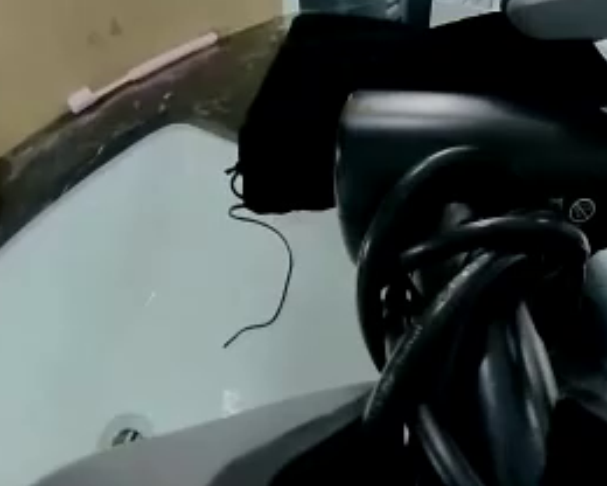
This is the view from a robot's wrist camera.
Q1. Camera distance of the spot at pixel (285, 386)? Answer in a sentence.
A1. Looking through the camera, the spot at pixel (285, 386) is about 27.3 centimetres away.

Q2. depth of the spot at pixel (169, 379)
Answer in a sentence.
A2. The camera depth at the spot at pixel (169, 379) is 30.1 centimetres.

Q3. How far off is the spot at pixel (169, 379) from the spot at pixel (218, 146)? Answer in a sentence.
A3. The distance of the spot at pixel (218, 146) from the spot at pixel (169, 379) is about 18.6 centimetres.

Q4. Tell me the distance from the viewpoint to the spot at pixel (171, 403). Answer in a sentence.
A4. Along the camera's viewing axis, the spot at pixel (171, 403) is 29.5 centimetres out.

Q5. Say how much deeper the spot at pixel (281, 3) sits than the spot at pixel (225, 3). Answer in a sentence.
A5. Seen from the camera, the spot at pixel (281, 3) lies further off than the spot at pixel (225, 3) by about 5.9 centimetres.

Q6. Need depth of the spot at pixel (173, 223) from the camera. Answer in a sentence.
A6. The distance from the camera to the spot at pixel (173, 223) is 30.3 centimetres.

